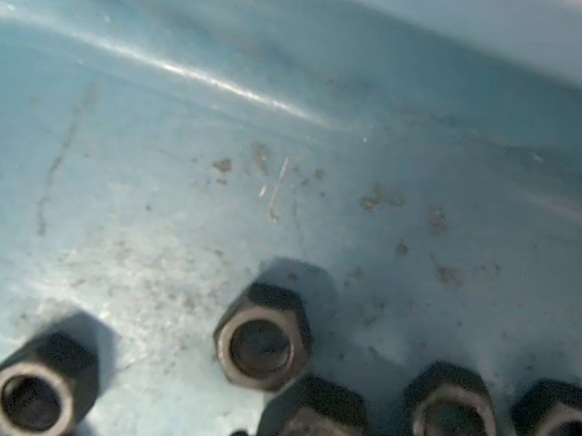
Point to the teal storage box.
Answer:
(332, 11)

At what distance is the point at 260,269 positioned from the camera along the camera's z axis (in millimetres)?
104

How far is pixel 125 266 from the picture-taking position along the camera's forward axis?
107 mm

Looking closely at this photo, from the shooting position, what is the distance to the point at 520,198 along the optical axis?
0.316 ft

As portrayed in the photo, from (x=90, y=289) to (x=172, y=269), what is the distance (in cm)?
1.8

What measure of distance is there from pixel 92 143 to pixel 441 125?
0.070 metres

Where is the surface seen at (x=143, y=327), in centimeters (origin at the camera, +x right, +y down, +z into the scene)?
(-3.1, 2.1, 11.0)

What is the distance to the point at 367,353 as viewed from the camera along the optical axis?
0.348 feet

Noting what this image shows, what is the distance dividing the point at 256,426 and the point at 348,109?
0.224ft

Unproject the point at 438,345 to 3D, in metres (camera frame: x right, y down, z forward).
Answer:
(0.032, 0.026, 0.104)

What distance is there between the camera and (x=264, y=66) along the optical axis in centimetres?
9.5

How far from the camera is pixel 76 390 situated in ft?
0.350

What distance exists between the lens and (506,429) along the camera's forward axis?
0.107 m

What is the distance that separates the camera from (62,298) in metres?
0.110

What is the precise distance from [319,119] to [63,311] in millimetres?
66
